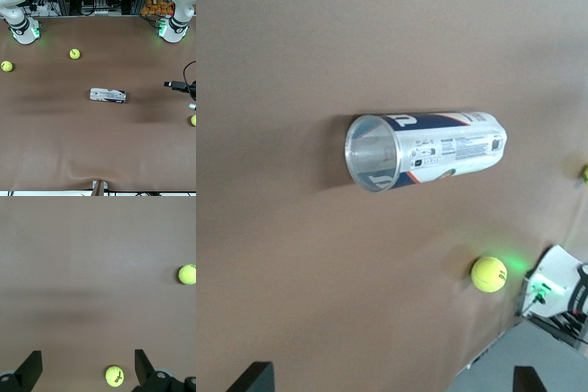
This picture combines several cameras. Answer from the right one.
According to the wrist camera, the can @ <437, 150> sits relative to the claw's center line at 13 centimeters up.
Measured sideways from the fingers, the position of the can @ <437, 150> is 3 centimeters right.
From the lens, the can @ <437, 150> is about 42 centimeters away.
